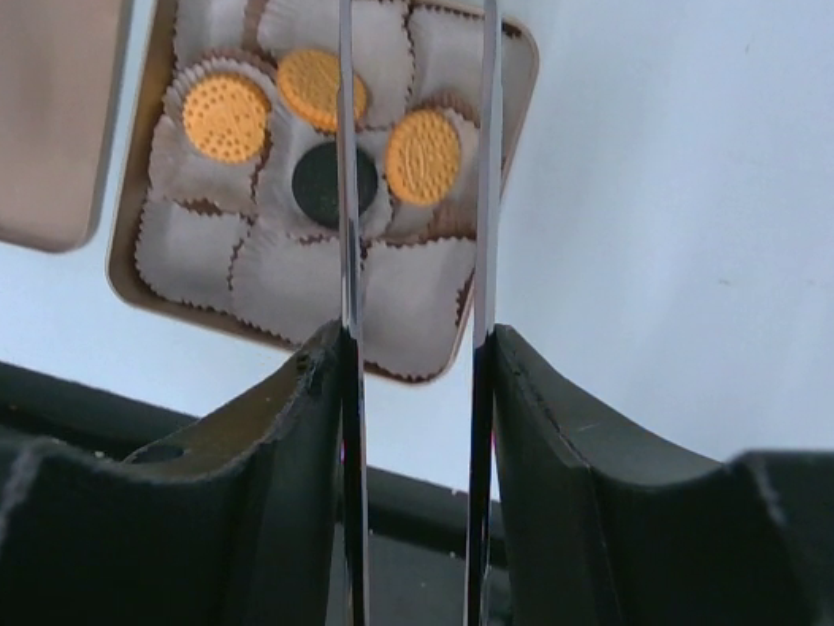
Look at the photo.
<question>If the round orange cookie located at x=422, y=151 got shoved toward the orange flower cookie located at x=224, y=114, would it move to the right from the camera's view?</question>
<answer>no</answer>
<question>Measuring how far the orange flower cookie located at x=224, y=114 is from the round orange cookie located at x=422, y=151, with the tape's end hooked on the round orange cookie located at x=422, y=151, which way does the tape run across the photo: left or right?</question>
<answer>left</answer>
